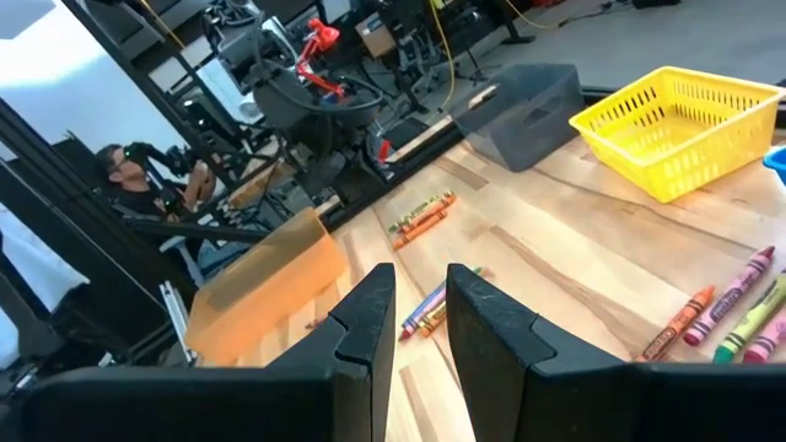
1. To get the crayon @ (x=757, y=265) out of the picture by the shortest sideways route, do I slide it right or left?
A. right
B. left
A
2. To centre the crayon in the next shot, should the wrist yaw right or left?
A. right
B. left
A
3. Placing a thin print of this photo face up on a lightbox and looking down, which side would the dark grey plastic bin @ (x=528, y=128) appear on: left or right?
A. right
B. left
A
